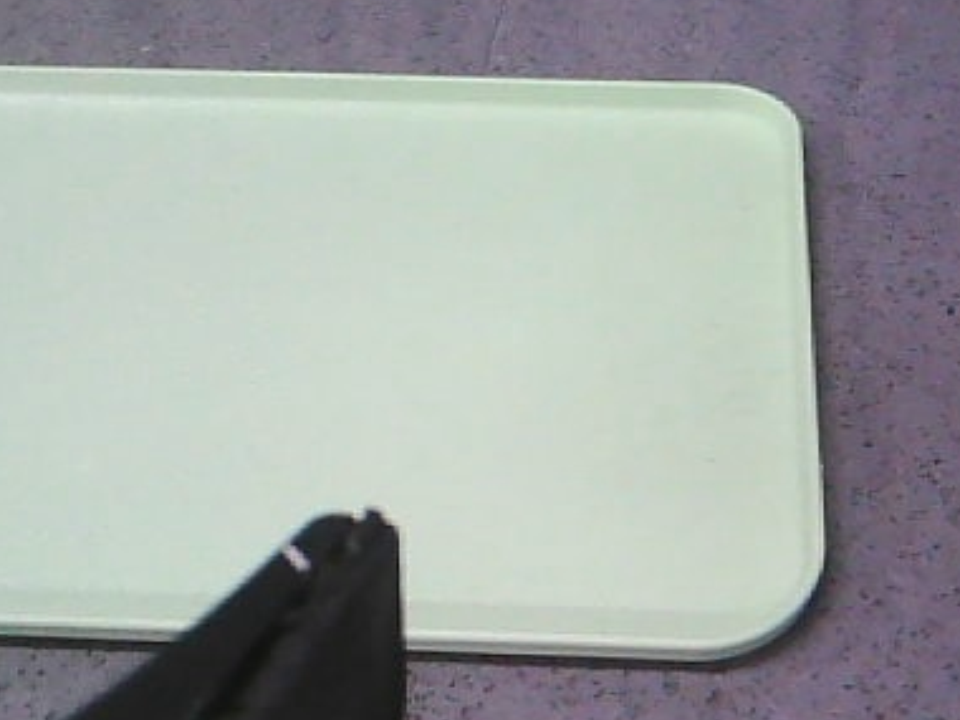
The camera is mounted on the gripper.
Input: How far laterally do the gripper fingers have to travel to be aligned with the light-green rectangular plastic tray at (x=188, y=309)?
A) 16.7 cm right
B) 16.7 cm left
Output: B)
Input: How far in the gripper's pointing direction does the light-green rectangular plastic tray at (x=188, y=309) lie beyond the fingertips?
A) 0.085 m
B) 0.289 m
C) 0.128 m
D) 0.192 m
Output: B)
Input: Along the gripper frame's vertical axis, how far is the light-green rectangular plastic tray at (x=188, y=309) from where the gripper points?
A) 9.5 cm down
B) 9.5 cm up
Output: A)
